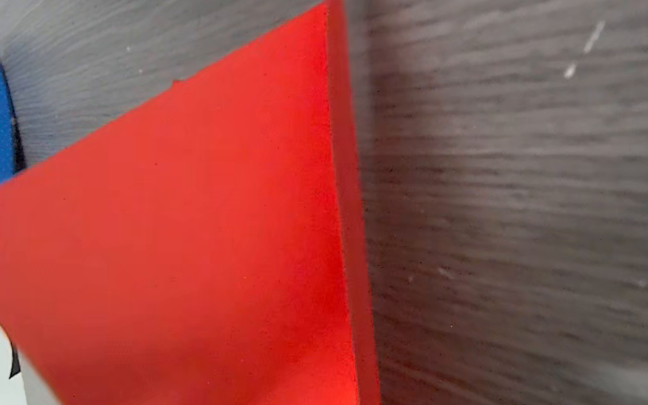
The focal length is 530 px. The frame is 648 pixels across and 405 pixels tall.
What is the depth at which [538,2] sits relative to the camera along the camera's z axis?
0.08 metres

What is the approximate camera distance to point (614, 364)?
3.11 inches

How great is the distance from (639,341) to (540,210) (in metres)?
0.02

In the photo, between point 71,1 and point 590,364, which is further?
point 71,1

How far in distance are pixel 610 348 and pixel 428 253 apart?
37mm

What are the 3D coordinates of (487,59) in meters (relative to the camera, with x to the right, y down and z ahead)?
(0.028, -0.023, 0.088)

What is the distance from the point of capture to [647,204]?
71 millimetres

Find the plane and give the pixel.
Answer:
(210, 283)

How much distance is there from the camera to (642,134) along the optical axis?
0.230 feet

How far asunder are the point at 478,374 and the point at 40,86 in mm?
303

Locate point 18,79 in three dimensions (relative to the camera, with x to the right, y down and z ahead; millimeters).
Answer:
(-190, -73, 360)

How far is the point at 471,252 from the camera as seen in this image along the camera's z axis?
0.321 feet

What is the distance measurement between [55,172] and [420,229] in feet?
0.22

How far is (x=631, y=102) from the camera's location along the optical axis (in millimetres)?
71

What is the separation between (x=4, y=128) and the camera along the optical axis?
1.264ft

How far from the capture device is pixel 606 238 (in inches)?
3.02
